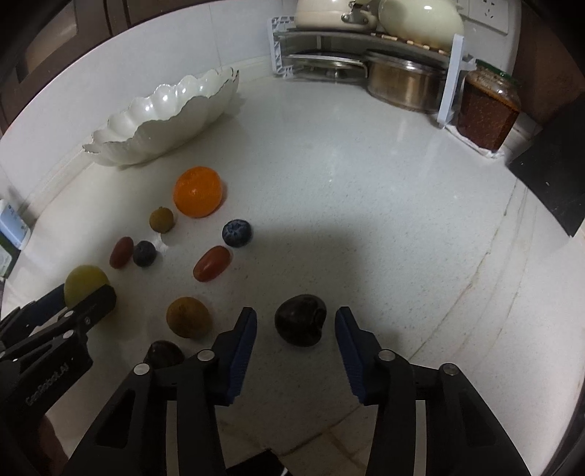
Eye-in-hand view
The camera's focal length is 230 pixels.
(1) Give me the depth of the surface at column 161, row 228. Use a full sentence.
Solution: Measured from the camera, the surface at column 161, row 228 is 17.2 centimeters away.
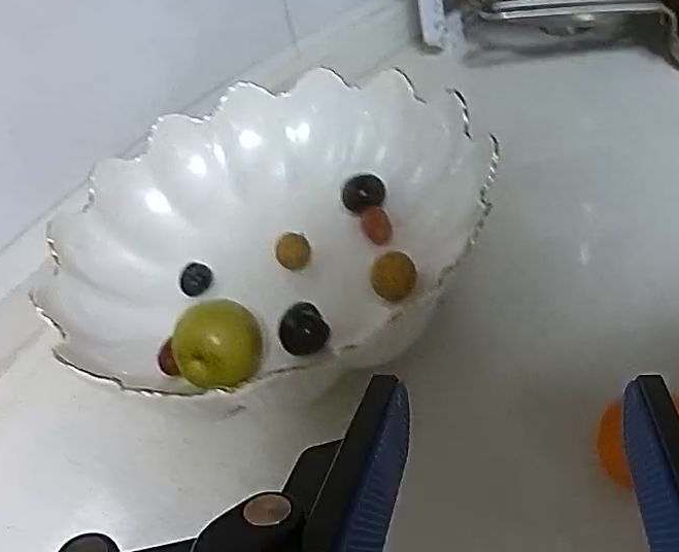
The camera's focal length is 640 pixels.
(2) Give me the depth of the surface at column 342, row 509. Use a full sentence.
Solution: Measured from the camera, the surface at column 342, row 509 is 8.0 centimeters away.
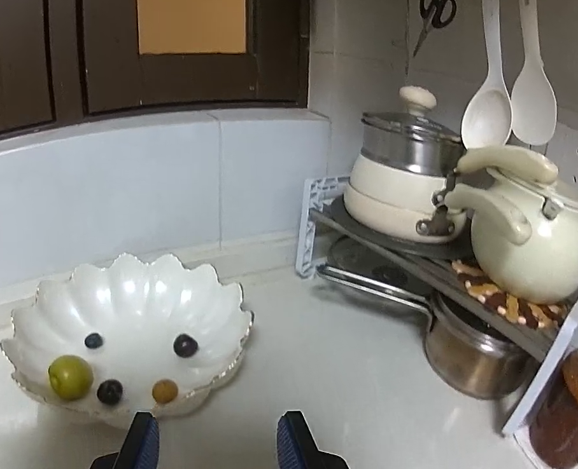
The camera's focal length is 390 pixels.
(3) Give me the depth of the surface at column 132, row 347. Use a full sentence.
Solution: Measured from the camera, the surface at column 132, row 347 is 43.5 centimeters away.
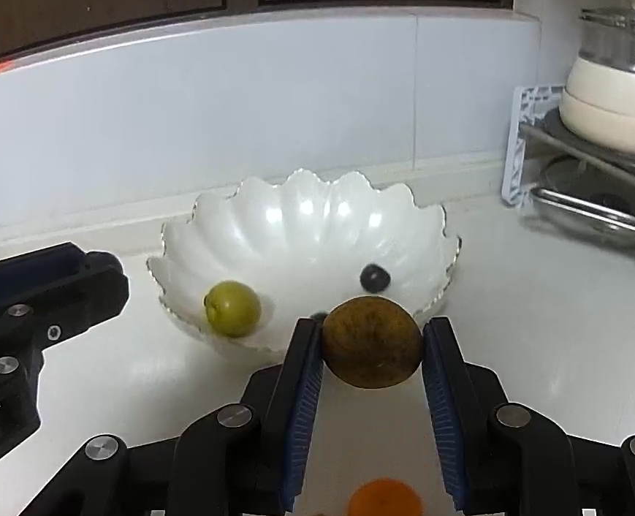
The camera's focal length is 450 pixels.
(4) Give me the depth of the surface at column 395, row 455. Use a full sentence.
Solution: Measured from the camera, the surface at column 395, row 455 is 29.4 centimeters away.
